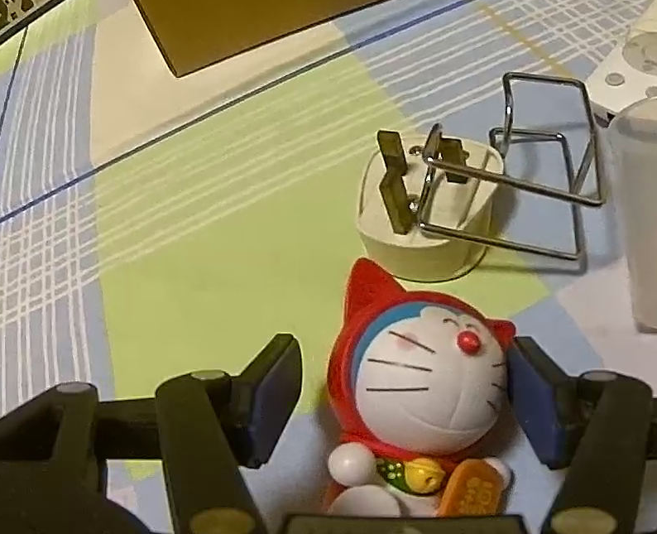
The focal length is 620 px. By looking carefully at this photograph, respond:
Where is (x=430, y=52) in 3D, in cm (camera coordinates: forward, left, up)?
(27.3, -4.7, 10.0)

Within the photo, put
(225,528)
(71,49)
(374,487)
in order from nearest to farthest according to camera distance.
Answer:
1. (225,528)
2. (374,487)
3. (71,49)

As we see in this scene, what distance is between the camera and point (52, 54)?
391mm

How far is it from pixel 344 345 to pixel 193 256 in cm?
11.0

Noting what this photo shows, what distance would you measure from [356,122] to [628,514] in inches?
8.59

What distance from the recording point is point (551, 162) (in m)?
0.213

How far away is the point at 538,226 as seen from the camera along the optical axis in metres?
0.199

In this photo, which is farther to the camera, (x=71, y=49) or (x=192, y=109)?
(x=71, y=49)

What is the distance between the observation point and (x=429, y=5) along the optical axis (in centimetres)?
29.5

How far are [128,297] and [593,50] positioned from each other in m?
0.223

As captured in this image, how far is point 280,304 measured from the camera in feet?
0.694

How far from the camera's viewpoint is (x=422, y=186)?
0.192m

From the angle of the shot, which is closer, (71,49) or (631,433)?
(631,433)

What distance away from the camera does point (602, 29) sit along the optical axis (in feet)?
0.822

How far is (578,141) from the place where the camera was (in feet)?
0.705

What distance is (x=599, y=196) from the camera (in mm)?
193

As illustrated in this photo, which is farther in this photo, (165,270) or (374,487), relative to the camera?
(165,270)

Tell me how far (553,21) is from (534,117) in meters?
0.070

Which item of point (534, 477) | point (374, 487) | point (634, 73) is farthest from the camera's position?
point (634, 73)

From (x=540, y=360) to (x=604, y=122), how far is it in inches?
5.17

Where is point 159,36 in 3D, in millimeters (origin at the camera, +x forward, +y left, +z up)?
(294, 90, 116)

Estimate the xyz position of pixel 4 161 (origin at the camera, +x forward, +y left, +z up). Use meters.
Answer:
(0.325, 0.193, 0.056)
